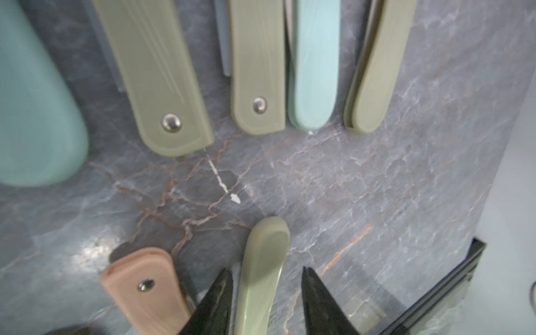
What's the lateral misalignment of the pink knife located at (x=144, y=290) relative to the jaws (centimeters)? left by 5 cm
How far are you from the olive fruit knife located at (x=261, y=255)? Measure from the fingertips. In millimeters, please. about 10 mm
